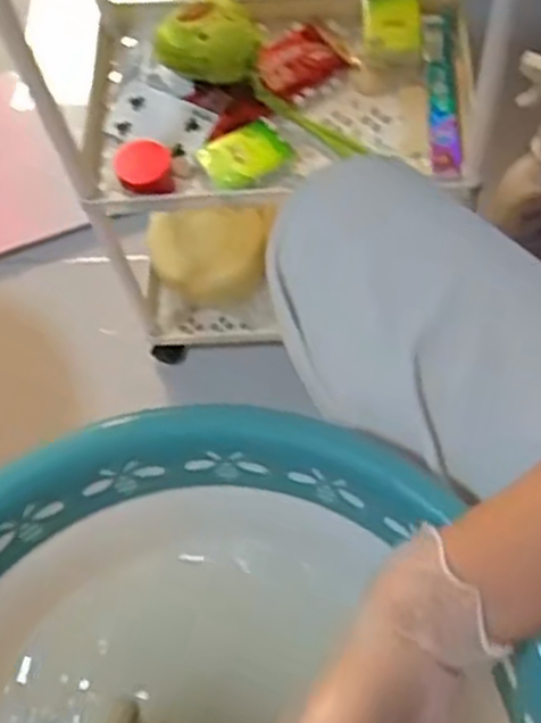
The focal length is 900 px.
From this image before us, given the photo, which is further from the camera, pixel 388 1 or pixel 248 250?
pixel 248 250

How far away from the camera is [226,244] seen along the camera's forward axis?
2.796ft

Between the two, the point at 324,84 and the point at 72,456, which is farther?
the point at 324,84

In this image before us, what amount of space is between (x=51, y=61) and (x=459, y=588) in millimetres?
604

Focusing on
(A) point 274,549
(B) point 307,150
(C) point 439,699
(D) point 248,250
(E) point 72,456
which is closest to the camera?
(C) point 439,699

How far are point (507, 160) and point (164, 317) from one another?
1.236 feet

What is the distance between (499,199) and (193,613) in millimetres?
566

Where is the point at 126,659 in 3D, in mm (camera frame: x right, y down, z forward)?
(-83, 171, 546)

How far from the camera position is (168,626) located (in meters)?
0.550

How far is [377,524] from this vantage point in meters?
0.499

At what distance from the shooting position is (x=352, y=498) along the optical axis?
1.623 ft

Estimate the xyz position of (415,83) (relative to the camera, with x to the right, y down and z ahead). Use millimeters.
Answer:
(116, -222, 696)

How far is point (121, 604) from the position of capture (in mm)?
553

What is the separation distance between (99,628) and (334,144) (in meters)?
0.386

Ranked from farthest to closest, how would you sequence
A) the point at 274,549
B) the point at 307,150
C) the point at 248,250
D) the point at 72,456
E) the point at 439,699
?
the point at 248,250
the point at 307,150
the point at 274,549
the point at 72,456
the point at 439,699

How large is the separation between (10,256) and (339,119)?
0.450 m

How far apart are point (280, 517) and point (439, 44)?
410 millimetres

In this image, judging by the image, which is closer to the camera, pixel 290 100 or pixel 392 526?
pixel 392 526

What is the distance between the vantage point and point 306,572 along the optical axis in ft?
1.778

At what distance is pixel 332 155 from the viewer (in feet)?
2.252

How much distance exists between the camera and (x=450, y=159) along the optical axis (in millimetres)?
652

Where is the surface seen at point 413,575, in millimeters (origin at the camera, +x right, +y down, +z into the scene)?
(58, 86, 377)

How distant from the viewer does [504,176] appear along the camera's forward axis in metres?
0.897
